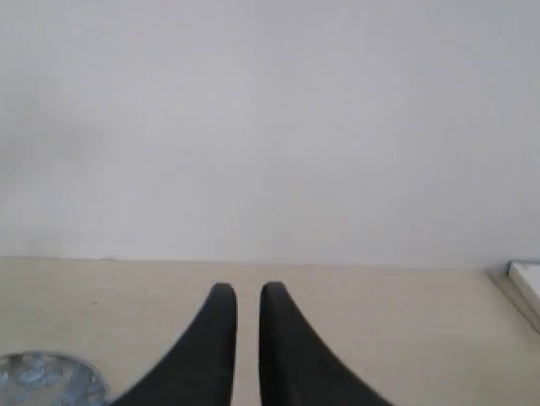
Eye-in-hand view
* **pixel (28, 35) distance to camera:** 62 centimeters
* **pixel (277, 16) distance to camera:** 62 centimeters
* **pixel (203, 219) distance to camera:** 74 centimeters
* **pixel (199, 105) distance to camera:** 66 centimeters
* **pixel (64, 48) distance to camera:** 63 centimeters
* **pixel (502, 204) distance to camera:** 74 centimeters
